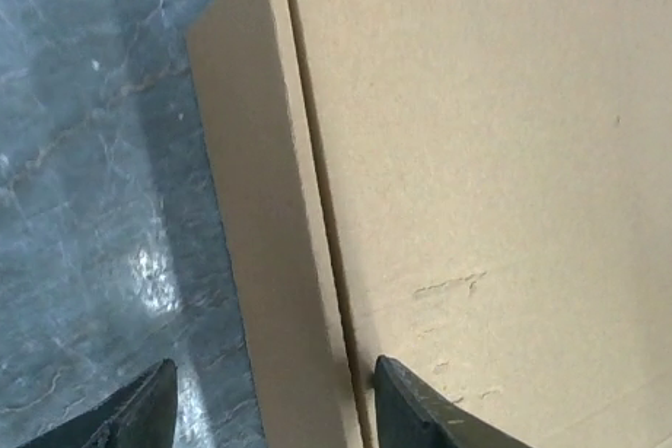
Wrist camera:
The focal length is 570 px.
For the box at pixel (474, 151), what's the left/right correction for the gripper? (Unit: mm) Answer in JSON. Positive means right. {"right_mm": 58}
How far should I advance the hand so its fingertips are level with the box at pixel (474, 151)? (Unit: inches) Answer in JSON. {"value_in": 2}
